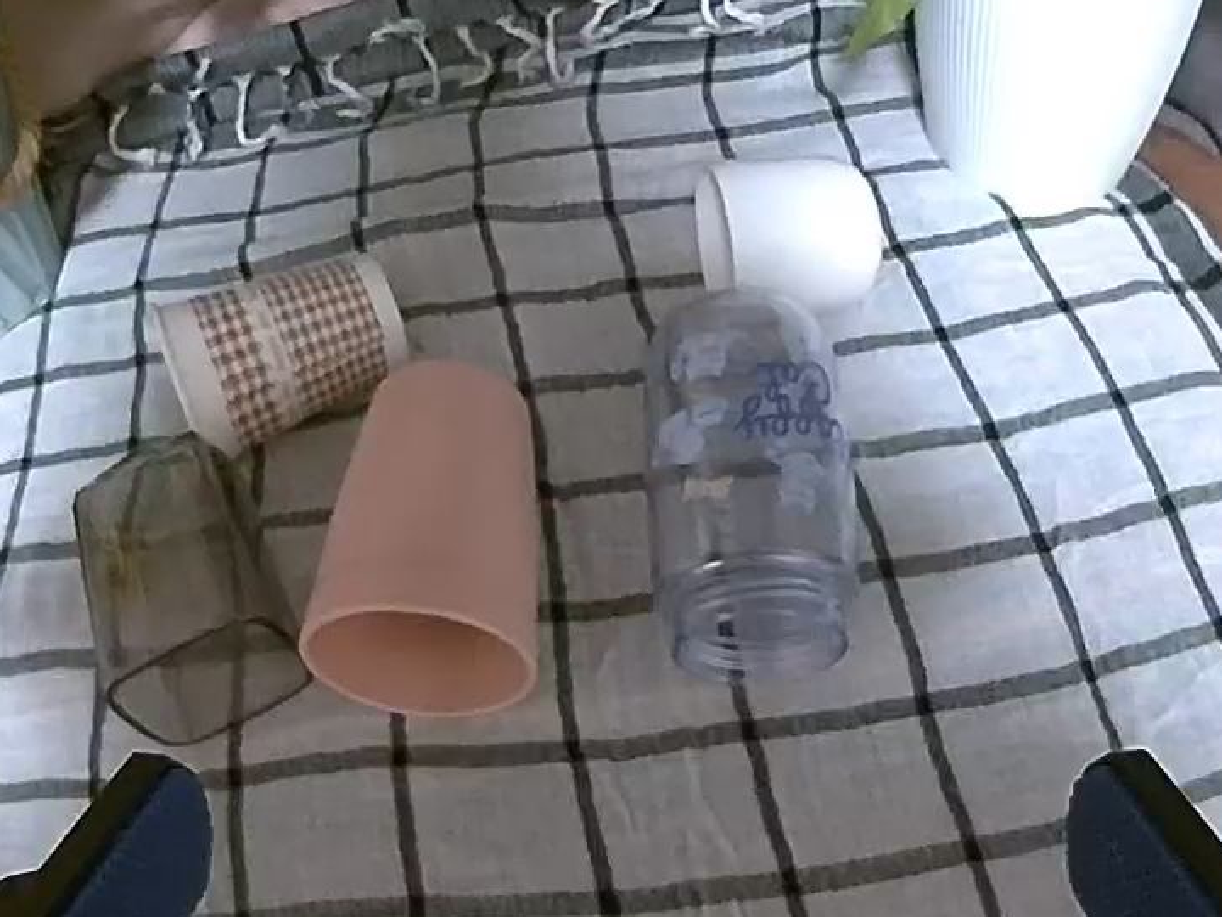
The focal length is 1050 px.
Operator: Moving the white plant pot located at x=1065, y=43 the greatest distance sideways to touch a side border, which border, right or left, would it touch?
Robot: left
Operator: To reach the smoky grey square cup located at x=182, y=588 starting at the small white cup located at x=784, y=235, which would be the wrong way to move in the image, left or right?
Robot: right
Operator: The white plant pot located at x=1065, y=43 should sit in the middle of the final image. Adding canvas is not allowed, only trimming: which side, left or right?
Robot: left
Operator: To widen the gap between the smoky grey square cup located at x=182, y=588 and the small white cup located at x=784, y=235 by moving only the small white cup located at x=784, y=235, should it be shoved right or left in the image?
Robot: right
Operator: A puck slides from the pink cup located at x=426, y=542 horizontally toward the left border of the image. Will it go over the image's central vertical line?
Robot: no
